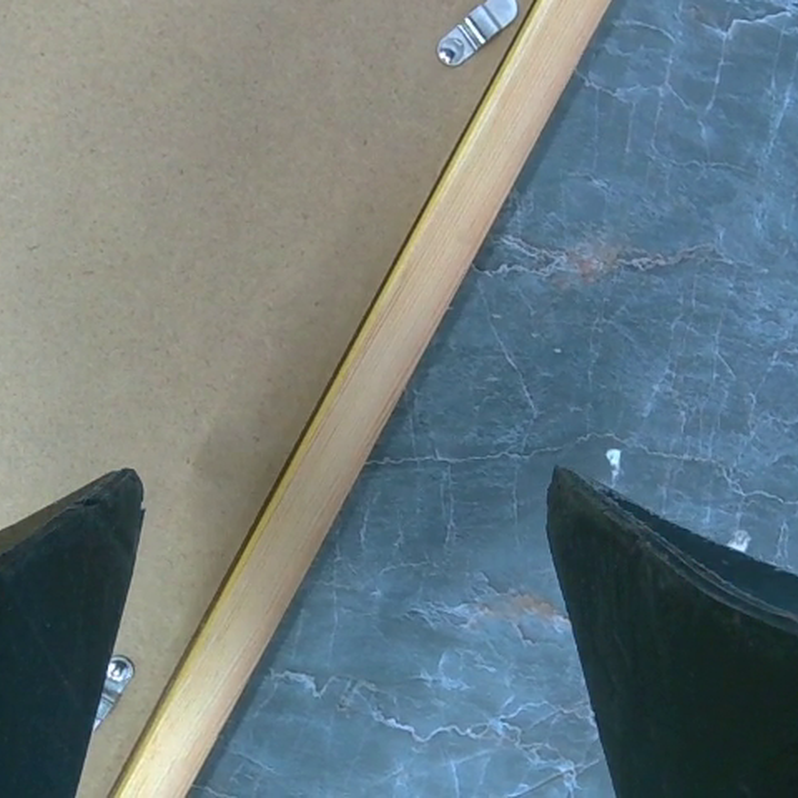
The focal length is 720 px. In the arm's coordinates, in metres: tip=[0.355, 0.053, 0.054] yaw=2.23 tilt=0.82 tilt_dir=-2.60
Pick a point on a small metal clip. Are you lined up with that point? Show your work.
Small metal clip: at (471, 37)
Spot straight below the gripper: (328, 463)
Gap right in the image ≈ 0.036 m
Gap up in the image ≈ 0.106 m
Image right, in the arm's axes = (cos(yaw), sin(yaw)) = (cos(2.23), sin(2.23)) = (-0.612, 0.790)
Image up, in the arm's axes = (-sin(yaw), cos(yaw)) = (-0.790, -0.612)
Move = gap right × image right + gap up × image up = 0.036 × (-0.612, 0.790) + 0.106 × (-0.790, -0.612) = (-0.106, -0.036) m
Goal = tip + move = (0.355, 0.053) + (-0.106, -0.036) = (0.249, 0.017) m
Distance to move = √((-0.106)² + (-0.036)²) = 0.112 m
Lined up (within 0.02 m)? 0.112 ≥ 0.02, so no
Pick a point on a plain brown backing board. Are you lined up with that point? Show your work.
Plain brown backing board: at (30, 220)
Spot straight below the gripper: (328, 463)
Gap right in the image ≈ -0.071 m
Gap up in the image ≈ 0.059 m
Image right, in the arm's axes = (cos(yaw), sin(yaw)) = (cos(2.23), sin(2.23)) = (-0.612, 0.790)
Image up, in the arm's axes = (-sin(yaw), cos(yaw)) = (-0.790, -0.612)
Move = gap right × image right + gap up × image up = -0.071 × (-0.612, 0.790) + 0.059 × (-0.790, -0.612) = (-0.003, -0.092) m
Goal = tip + move = (0.355, 0.053) + (-0.003, -0.092) = (0.352, -0.039) m
Distance to move = √((-0.003)² + (-0.092)²) = 0.092 m
Lined up (within 0.02 m)? 0.092 ≥ 0.02, so no
